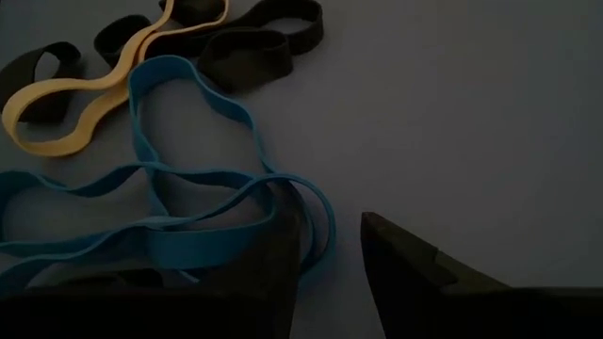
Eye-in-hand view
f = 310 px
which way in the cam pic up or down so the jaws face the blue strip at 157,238 down
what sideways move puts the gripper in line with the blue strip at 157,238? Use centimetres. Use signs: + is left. +6.9
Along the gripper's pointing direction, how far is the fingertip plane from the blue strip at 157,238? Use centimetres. 0.9
